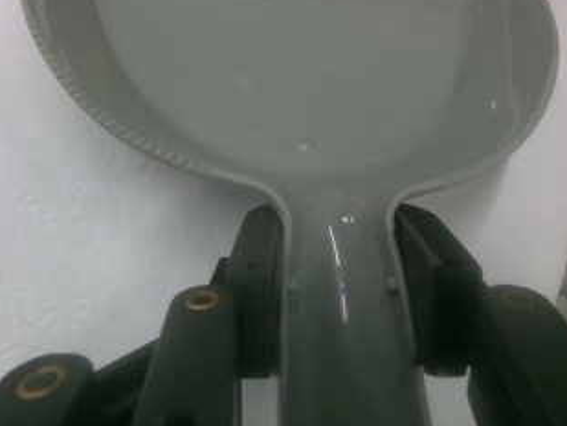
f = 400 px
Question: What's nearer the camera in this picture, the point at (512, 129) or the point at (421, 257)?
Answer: The point at (421, 257)

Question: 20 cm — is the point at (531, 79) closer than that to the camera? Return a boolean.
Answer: True

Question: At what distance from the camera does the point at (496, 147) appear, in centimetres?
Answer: 11 cm

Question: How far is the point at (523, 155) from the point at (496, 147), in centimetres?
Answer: 7 cm

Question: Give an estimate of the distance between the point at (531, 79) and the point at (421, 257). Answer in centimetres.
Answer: 9 cm

